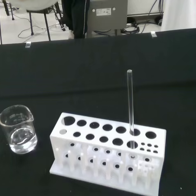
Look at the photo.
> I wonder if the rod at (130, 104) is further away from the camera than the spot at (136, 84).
No.
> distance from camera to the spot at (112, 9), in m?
2.352
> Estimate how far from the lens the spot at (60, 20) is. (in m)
2.832
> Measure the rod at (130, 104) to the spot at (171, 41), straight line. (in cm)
60.7
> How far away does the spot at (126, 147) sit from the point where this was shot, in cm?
48.2
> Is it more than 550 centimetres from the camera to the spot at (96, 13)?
No.
